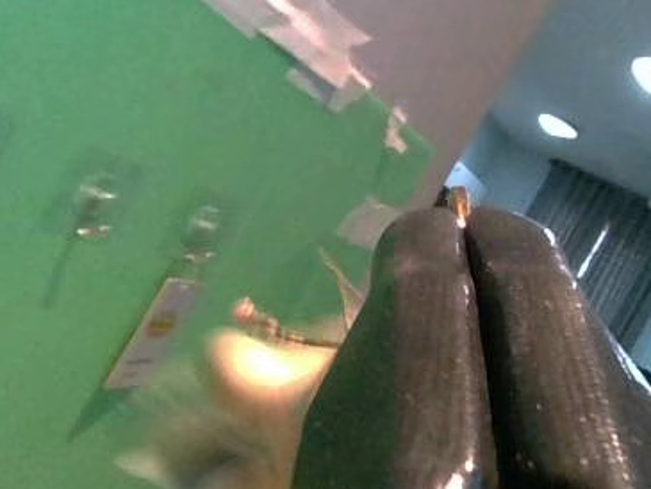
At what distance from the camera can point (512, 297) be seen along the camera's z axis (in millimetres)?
69

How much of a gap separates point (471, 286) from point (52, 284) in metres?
0.416

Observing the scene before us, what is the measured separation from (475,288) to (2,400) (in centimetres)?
45.1

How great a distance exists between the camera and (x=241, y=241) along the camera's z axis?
0.569m

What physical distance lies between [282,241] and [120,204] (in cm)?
17.6

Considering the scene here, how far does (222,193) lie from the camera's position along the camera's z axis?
0.530 m

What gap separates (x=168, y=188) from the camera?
1.599ft

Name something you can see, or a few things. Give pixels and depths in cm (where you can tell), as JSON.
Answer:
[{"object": "hooks", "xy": [93, 206], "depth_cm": 44.7}, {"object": "blurred pale keys", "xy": [243, 373]}]

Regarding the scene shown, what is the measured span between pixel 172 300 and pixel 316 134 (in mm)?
171

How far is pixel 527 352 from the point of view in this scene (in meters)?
0.063

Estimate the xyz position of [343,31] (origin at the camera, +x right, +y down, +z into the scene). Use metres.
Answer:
(0.014, -0.169, 0.567)

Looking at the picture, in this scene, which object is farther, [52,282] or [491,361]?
[52,282]

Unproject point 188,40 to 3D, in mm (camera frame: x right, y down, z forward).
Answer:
(-84, -125, 448)

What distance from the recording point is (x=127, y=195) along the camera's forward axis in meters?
0.464

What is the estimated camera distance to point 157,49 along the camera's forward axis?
432 mm

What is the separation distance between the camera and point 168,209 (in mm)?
496

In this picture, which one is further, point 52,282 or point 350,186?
point 350,186

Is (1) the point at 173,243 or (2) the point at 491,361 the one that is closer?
(2) the point at 491,361
